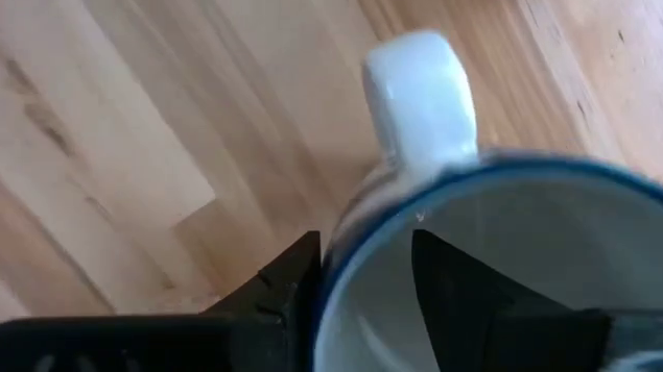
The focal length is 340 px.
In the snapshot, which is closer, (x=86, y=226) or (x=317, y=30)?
(x=317, y=30)

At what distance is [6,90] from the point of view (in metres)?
0.17

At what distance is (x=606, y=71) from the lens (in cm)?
14.8

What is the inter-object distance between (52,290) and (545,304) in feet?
0.76

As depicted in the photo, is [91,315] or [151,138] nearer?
[151,138]

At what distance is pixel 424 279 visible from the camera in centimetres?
9.1

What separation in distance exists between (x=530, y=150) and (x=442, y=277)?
0.11m

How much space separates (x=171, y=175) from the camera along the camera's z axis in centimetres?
17.0

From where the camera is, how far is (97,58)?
0.526ft

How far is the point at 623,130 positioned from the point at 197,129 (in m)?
0.20

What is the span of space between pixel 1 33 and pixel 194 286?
0.491ft

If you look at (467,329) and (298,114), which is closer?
(467,329)

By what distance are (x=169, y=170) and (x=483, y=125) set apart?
153 mm

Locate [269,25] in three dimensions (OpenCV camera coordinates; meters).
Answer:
(-0.028, -0.072, 0.153)

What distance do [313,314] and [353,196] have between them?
0.285 feet

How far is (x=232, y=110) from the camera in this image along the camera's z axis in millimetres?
161

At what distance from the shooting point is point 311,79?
156 millimetres

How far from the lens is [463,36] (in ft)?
0.49

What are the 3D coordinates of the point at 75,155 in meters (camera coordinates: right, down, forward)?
(-0.128, -0.015, 0.170)

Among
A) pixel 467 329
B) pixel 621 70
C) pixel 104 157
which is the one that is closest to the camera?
pixel 467 329

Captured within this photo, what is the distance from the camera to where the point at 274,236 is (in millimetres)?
173

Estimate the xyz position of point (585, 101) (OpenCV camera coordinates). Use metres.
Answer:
(0.116, -0.039, 0.151)

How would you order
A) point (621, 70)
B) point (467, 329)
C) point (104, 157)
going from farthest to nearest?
1. point (104, 157)
2. point (621, 70)
3. point (467, 329)
